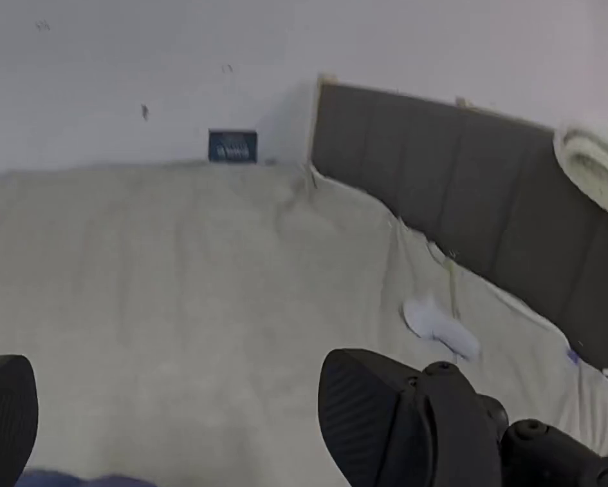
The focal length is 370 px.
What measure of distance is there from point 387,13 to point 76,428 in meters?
1.568

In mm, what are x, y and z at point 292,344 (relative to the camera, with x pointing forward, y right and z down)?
(478, -10, 132)

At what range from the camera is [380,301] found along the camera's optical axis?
58.8cm

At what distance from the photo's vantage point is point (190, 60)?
102.9 centimetres

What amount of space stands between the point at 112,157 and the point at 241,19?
0.638 meters

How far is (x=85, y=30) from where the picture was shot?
0.831 meters

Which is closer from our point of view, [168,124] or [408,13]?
[168,124]

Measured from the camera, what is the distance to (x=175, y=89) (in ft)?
3.447

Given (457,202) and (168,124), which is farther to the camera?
(168,124)

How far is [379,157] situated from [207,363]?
2.245 feet

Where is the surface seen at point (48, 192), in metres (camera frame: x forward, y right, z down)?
(0.747, -0.629, -0.116)

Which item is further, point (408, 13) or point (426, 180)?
point (408, 13)

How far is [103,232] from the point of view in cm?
62.7

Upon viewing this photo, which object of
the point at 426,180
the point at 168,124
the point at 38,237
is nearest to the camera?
the point at 38,237

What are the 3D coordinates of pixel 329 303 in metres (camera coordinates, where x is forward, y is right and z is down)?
(0.568, 0.041, 0.092)

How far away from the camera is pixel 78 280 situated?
0.483 metres

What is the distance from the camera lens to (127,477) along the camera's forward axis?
26.8cm

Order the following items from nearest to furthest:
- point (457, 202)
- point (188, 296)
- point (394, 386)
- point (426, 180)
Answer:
point (394, 386), point (188, 296), point (457, 202), point (426, 180)

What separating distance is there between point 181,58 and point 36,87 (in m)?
0.485

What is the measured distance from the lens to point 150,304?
48.4cm

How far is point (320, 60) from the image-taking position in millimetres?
1231

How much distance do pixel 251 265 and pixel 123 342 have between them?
269 millimetres

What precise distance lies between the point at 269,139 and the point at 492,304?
3.125 ft
